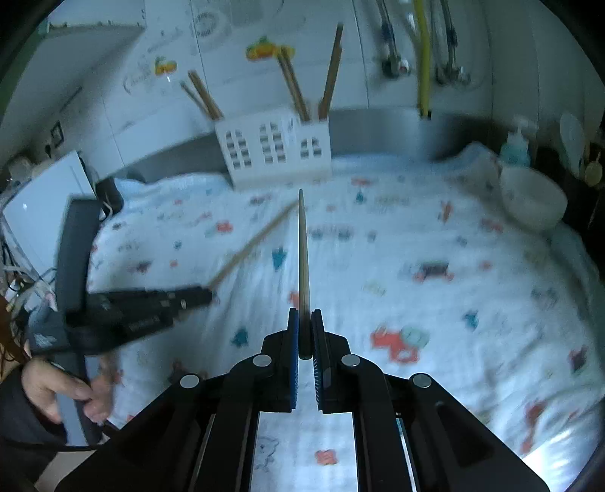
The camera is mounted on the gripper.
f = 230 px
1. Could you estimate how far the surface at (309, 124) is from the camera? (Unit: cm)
approximately 32.8 centimetres
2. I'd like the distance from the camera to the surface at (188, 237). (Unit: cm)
approximately 32.3 centimetres
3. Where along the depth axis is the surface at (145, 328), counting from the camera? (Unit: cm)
approximately 12.2 centimetres
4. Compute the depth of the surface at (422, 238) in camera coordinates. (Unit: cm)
approximately 24.2 centimetres
